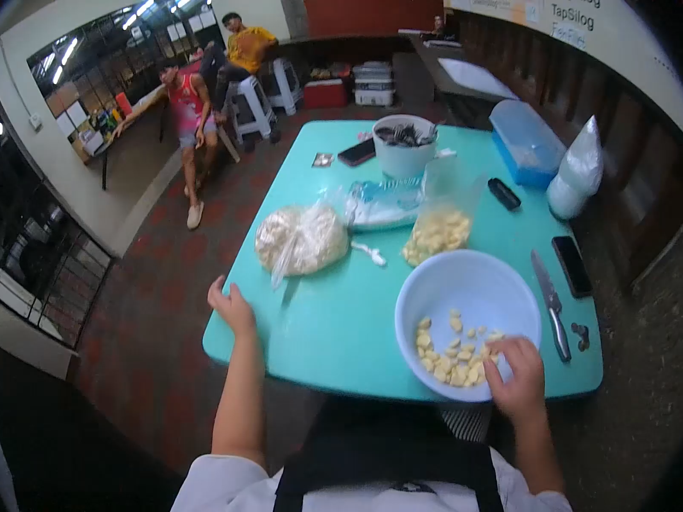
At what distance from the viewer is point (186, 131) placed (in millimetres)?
1705

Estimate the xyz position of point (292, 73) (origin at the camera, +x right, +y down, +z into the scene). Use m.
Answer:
(-0.489, -2.001, 2.322)

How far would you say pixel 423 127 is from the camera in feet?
2.000

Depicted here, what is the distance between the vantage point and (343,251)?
1.801ft

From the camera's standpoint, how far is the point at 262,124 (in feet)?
7.686

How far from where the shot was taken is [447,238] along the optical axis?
1.482 ft

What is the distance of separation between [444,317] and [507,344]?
176mm

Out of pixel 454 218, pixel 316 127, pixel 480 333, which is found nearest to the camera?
pixel 480 333

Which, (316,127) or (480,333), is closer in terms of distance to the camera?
(480,333)

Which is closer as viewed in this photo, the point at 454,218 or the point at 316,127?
the point at 454,218

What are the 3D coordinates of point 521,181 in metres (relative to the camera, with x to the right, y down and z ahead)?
(0.515, -0.214, 0.595)

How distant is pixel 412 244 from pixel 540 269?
0.325 m

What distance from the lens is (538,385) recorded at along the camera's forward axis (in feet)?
0.762

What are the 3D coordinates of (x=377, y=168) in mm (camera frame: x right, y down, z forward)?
(107, -254, 730)

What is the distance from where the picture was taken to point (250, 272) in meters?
0.565

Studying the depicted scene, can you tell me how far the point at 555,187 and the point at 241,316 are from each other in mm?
799

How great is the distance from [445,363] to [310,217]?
1.302ft

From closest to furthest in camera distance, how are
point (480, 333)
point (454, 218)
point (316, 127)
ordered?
point (480, 333) < point (454, 218) < point (316, 127)

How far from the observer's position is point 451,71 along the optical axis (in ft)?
2.769

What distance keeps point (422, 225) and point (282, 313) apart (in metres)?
0.318

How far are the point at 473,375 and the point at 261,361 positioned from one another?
1.190 feet

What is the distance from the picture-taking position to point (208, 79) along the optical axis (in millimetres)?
1684
